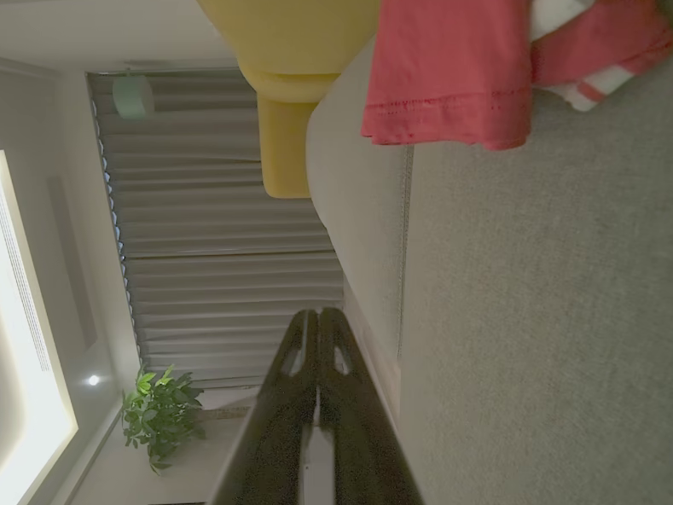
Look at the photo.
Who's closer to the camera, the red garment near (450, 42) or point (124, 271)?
The red garment near (450, 42) is closer to the camera.
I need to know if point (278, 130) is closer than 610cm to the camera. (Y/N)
Y
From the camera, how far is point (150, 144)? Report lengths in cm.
Maybe 358.2cm.
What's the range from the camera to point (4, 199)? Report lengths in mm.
About 2550mm.
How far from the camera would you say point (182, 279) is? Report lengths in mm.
It's 3919mm away.
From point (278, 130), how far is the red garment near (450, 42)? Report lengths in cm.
It's about 271.9cm.
